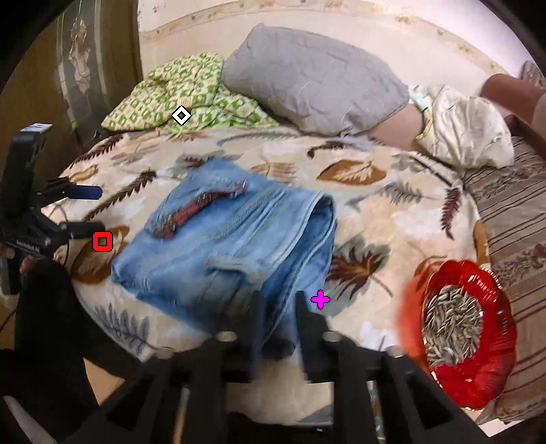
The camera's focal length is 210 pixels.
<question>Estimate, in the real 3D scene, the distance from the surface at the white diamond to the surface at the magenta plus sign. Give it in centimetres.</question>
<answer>~64.4 centimetres</answer>
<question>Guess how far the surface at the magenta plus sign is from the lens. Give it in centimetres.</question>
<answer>~22.0 centimetres</answer>
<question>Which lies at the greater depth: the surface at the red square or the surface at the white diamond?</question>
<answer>the surface at the white diamond</answer>
